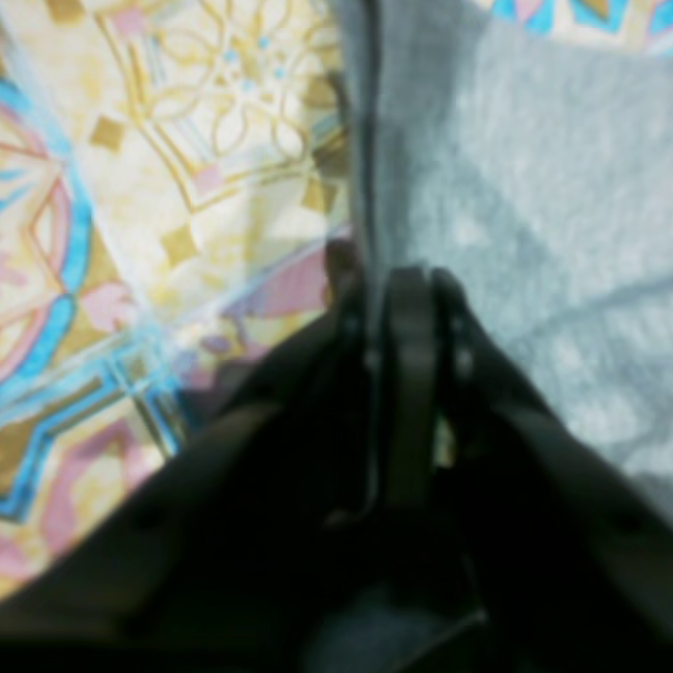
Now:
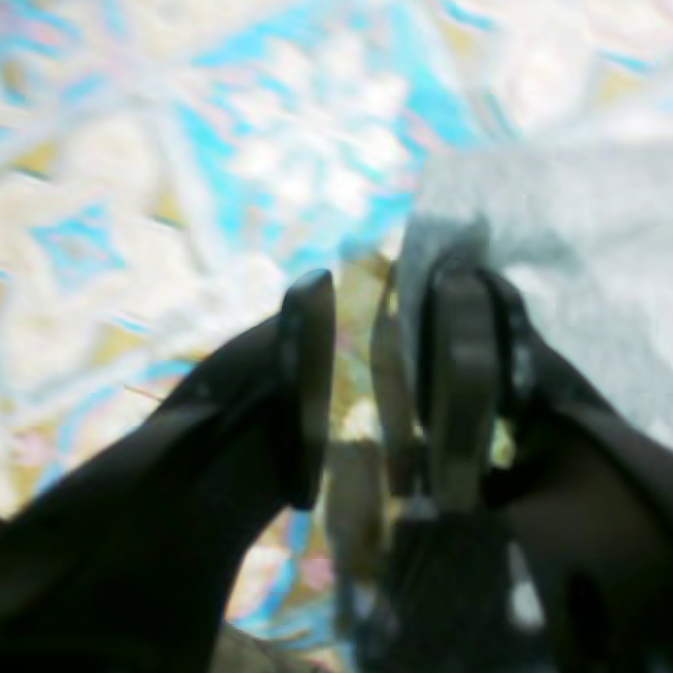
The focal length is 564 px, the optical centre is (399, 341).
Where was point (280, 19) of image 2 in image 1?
out of view
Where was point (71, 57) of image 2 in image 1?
out of view
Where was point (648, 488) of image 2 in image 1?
on the gripper
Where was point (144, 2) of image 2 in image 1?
out of view
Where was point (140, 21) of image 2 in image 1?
out of view
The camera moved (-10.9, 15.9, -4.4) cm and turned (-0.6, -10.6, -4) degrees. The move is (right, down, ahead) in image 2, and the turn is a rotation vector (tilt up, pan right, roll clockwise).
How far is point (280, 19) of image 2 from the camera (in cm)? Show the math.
Same point in image 1: out of view, so can't triangulate
Depth by eye ≈ 18.6 cm
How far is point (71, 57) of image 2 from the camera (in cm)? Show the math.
Same point in image 1: out of view, so can't triangulate
Depth by eye ≈ 19.2 cm
